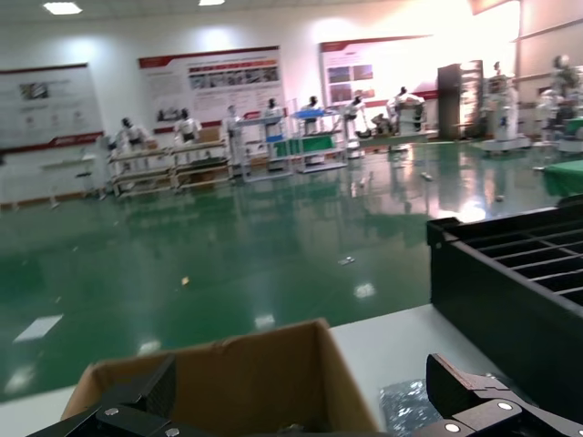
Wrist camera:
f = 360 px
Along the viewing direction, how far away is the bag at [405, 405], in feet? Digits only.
1.5
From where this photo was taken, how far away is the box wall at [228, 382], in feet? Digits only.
1.2
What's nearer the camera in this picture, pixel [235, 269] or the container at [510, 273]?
container at [510, 273]
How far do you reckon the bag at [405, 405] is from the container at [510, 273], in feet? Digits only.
0.7
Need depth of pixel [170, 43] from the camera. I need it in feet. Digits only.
23.8
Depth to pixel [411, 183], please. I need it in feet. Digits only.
16.5
